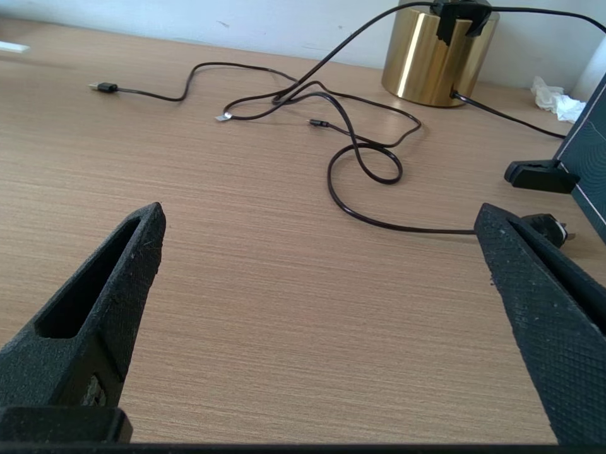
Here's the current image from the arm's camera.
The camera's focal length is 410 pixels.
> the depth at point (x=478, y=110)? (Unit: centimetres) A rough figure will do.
52 centimetres
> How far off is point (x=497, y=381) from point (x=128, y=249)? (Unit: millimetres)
232 millimetres
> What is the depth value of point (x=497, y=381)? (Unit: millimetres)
239 millimetres
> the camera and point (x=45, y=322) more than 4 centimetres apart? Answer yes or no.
yes
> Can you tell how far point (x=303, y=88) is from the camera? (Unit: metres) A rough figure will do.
0.51 metres
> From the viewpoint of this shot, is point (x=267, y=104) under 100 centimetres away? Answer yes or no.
yes
